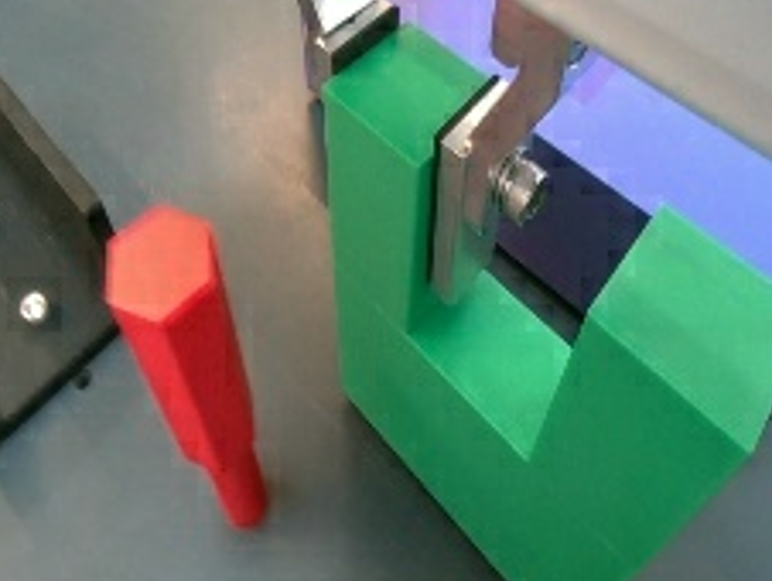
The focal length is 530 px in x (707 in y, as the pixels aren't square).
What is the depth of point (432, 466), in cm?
17.9
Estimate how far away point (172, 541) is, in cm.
18.1
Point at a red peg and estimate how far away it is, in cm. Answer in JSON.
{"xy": [165, 292], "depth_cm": 10.2}
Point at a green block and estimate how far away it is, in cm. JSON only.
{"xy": [568, 466], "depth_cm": 12.5}
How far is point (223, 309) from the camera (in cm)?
11.3
